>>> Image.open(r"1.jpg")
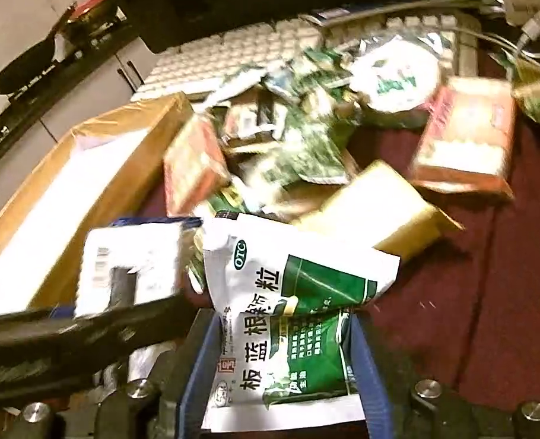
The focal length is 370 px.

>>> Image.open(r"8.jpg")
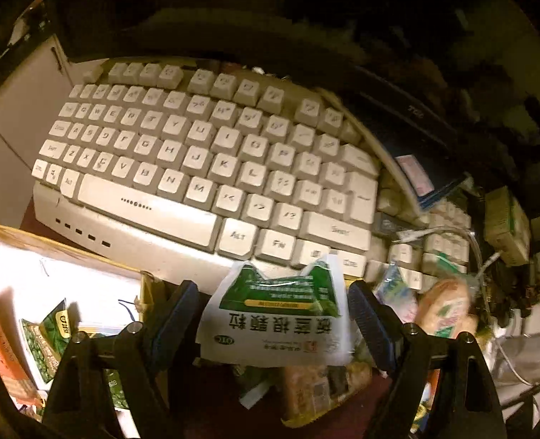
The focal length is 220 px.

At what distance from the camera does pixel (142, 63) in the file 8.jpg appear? 12.0 cm
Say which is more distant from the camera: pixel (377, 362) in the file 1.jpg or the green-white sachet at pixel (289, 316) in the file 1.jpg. the green-white sachet at pixel (289, 316) in the file 1.jpg
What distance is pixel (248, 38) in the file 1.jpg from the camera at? 40.1 cm
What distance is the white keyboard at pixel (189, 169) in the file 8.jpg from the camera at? 11.6 cm
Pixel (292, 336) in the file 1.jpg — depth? 11.2 cm
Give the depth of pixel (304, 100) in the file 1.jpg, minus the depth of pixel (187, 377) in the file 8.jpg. 14.5 cm
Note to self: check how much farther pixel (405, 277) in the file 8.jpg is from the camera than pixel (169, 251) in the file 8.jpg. 2.2 cm
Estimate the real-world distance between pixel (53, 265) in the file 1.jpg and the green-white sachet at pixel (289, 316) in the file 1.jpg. 20.1 cm
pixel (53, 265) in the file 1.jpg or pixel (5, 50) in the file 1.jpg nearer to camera pixel (53, 265) in the file 1.jpg
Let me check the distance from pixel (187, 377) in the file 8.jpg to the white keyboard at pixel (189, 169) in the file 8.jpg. 12.6 cm
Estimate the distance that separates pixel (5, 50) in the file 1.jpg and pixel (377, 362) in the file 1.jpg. 172.7 cm
